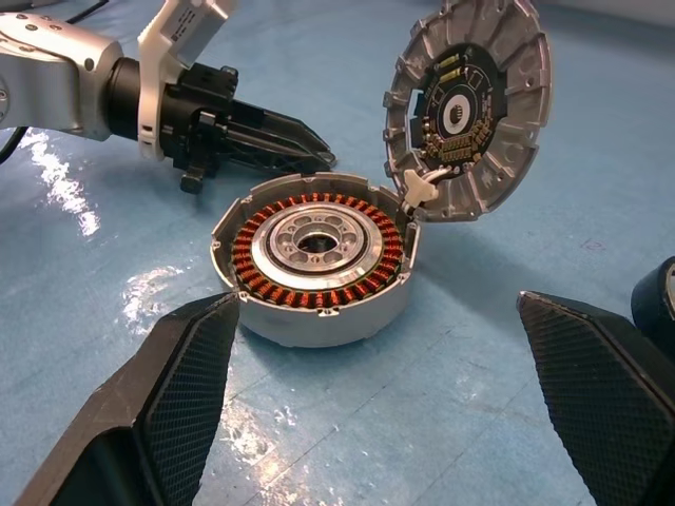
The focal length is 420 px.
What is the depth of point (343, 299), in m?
0.174
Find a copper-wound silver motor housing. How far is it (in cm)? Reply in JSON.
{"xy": [333, 324], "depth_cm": 16.6}
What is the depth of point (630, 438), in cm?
6.5
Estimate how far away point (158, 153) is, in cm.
25.3
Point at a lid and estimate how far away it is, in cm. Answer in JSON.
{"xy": [475, 63], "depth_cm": 16.5}
